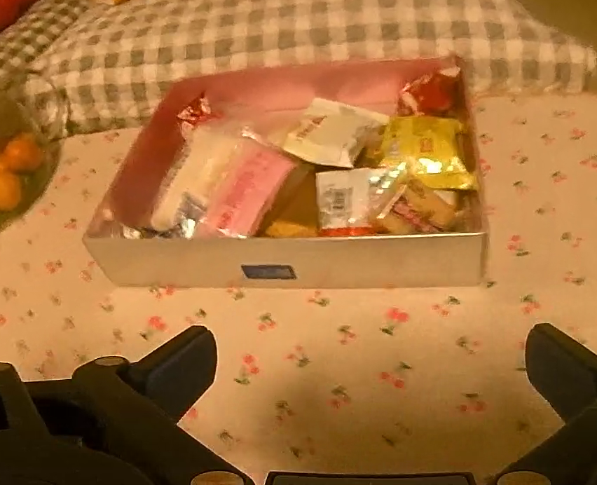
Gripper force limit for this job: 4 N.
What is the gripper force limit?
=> 4 N
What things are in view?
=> A box of wrapped snacks, a clear container of orange fruit, a checkered fabric item, a floral cloth and black gripper fingers.
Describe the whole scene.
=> An open box filled with assorted wrapped packets sits on a pale cloth with a small red floral print. Checkered fabric lies behind it, and a clear container with orange fruit is at the left edge. Two black gripper fingers are spread apart in the foreground.
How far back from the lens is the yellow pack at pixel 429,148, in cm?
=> 33.6 centimeters.
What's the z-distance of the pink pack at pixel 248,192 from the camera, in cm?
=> 33.9 centimeters.
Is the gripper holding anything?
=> No, the gripper is open with nothing between its fingers.
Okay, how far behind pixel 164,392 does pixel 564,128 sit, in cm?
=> 26.5 centimeters.
